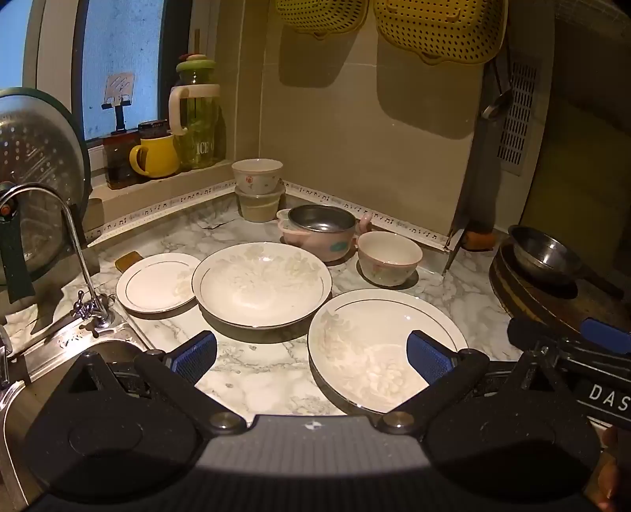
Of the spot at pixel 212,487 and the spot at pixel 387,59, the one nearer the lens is the spot at pixel 212,487.
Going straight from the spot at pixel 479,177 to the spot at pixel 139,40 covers 0.86 m.
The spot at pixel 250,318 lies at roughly 0.39 m from the camera.
